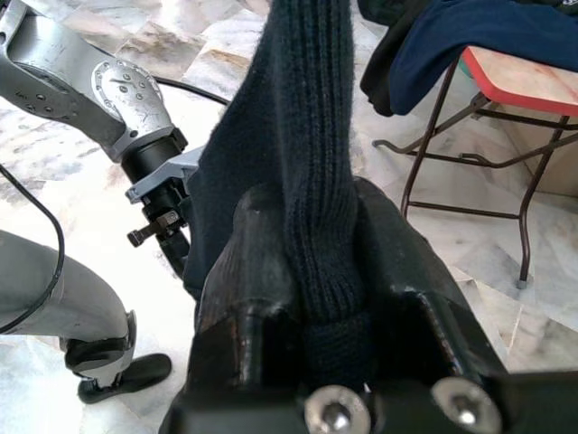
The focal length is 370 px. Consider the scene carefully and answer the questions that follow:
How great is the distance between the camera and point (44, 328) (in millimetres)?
365

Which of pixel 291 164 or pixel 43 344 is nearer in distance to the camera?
pixel 291 164

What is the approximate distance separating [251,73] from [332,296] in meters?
0.053

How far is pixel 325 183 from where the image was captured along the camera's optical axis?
6.0 cm

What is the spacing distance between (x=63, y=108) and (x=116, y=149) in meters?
0.044

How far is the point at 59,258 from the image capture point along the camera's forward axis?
14.04 inches

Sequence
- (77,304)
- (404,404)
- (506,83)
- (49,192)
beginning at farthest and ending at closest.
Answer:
(49,192)
(506,83)
(77,304)
(404,404)

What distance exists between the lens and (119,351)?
0.481m

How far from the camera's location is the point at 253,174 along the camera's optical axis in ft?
0.347

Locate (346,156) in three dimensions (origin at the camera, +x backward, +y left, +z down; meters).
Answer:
(-0.062, -0.010, -0.009)

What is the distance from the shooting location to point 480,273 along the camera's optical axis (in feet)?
3.646

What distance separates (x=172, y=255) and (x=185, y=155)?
0.084m

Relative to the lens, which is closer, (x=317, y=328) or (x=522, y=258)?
(x=317, y=328)

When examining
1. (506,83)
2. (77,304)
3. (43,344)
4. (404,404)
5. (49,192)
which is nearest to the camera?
(404,404)

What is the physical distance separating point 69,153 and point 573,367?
4.998 feet

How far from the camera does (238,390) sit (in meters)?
0.062

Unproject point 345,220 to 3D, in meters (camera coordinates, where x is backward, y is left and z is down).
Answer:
(-0.065, -0.010, 0.001)

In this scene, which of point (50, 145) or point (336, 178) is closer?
point (336, 178)

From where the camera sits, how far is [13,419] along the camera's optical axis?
2.337 feet

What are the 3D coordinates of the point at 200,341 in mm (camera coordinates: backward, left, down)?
(-61, 15, 22)

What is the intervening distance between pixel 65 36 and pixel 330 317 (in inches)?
11.48

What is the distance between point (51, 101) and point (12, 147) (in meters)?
0.974

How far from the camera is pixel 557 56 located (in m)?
0.576
